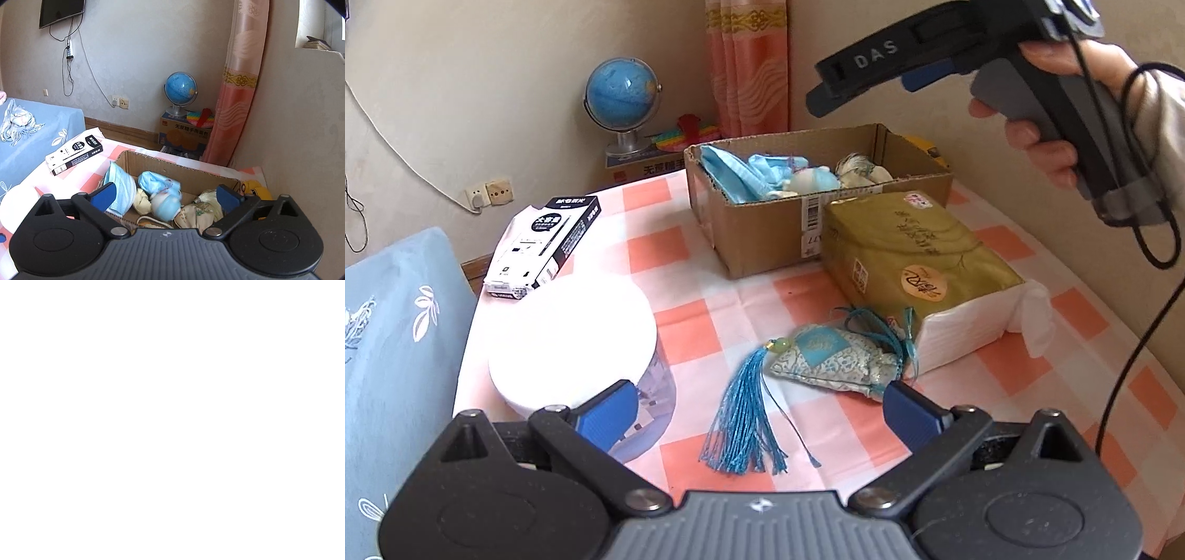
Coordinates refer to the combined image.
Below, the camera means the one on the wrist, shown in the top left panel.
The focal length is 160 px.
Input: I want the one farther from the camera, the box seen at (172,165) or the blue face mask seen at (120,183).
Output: The box
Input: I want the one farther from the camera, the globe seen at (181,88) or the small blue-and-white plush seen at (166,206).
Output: The globe
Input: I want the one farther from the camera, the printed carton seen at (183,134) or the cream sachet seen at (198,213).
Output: The printed carton
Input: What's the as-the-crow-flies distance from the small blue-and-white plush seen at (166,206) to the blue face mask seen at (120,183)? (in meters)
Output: Roughly 0.081m
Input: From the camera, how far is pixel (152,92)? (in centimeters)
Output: Roughly 117.2cm
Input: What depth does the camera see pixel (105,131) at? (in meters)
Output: Roughly 1.437m
